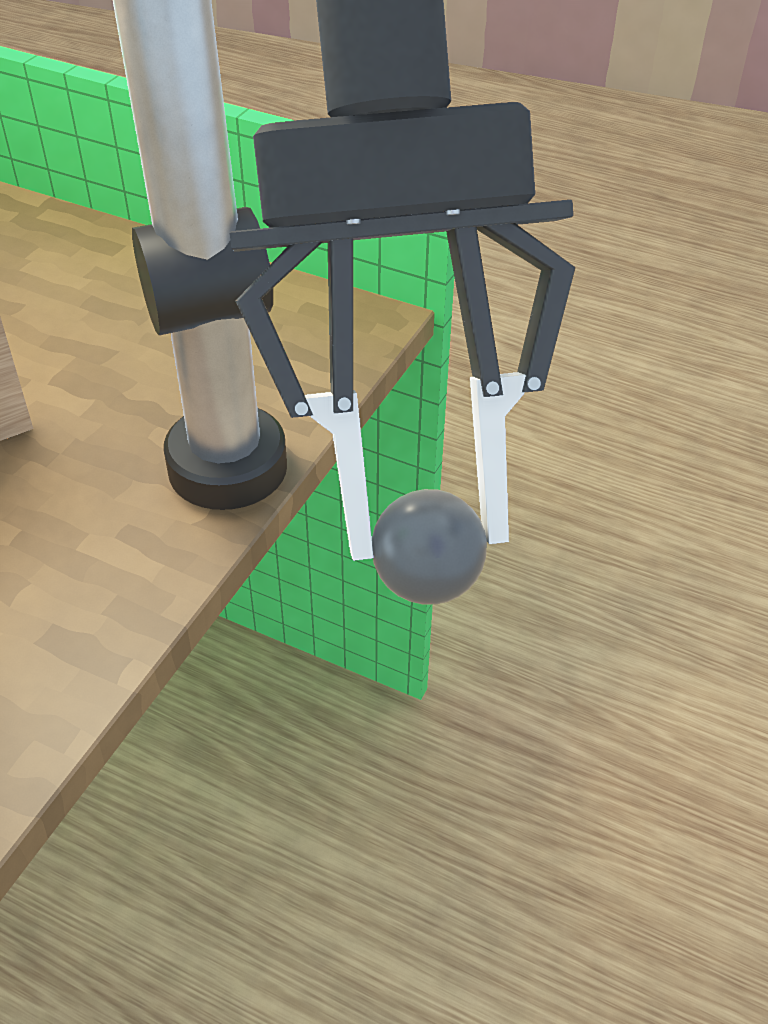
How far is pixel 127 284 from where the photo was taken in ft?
3.51

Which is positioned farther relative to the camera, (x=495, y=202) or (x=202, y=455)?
(x=202, y=455)

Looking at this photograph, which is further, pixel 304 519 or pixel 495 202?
pixel 304 519

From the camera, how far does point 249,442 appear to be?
84.7 centimetres

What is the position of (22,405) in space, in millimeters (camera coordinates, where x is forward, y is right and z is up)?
(899, -296, 87)

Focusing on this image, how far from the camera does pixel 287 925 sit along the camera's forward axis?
4.226ft

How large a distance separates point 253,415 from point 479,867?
0.75 meters

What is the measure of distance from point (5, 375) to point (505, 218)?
60.4 centimetres

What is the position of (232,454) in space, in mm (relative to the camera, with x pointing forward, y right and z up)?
(843, -116, 44)

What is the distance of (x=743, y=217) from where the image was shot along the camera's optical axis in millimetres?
2372

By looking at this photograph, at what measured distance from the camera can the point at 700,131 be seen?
103.83 inches

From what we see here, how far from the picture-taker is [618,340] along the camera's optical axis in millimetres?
2068

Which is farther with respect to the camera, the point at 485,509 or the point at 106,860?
the point at 106,860

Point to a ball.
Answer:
(429, 547)

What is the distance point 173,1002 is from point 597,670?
0.70m

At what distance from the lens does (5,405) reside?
890 millimetres

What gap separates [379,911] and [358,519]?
3.347 ft

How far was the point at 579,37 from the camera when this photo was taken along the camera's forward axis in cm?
273.0
